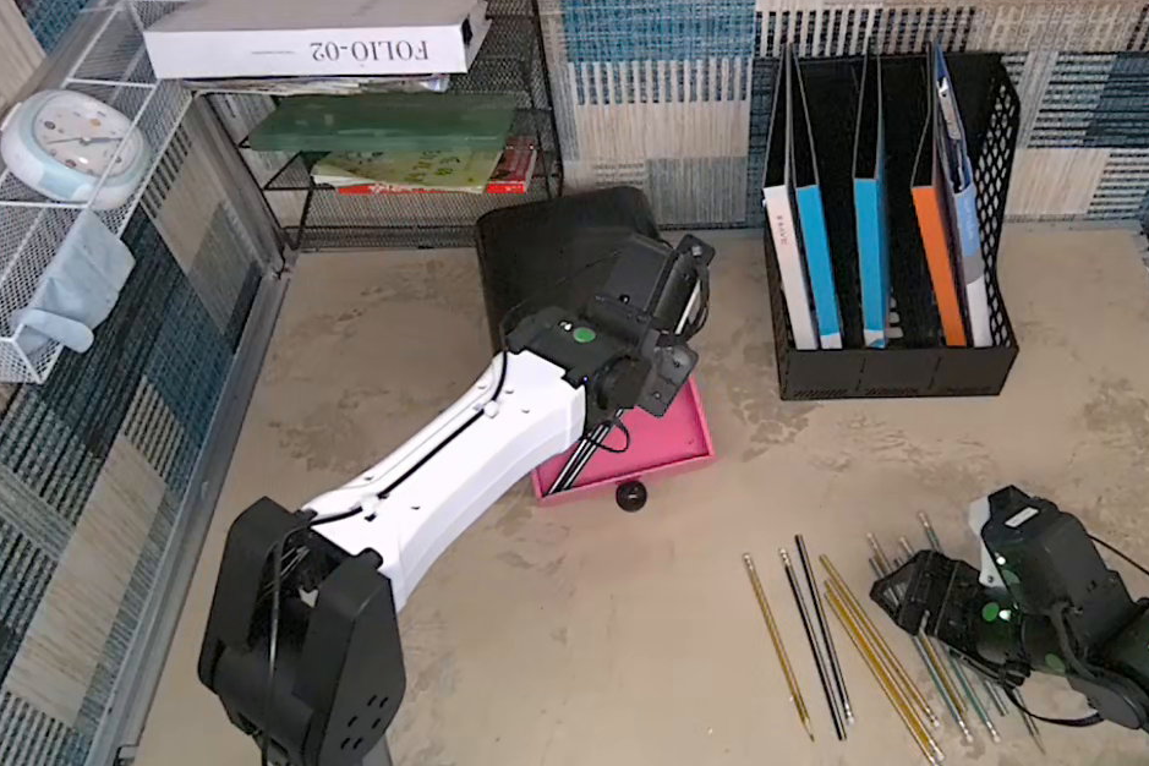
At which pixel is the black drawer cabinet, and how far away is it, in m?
(528, 275), 0.975 m
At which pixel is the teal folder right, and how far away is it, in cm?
(871, 189), 85.3 cm
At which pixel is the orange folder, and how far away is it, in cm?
(925, 198), 87.2 cm
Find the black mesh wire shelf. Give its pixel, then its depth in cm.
(330, 162), 101.6 cm
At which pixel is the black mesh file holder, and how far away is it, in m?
(985, 83), 1.052 m
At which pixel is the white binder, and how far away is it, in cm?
(784, 231), 88.2 cm
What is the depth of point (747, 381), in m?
1.089
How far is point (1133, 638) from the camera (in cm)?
59.4
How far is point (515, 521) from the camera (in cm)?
97.7
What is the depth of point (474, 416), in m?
0.552
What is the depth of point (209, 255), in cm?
112.8
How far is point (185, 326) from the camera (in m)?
1.068
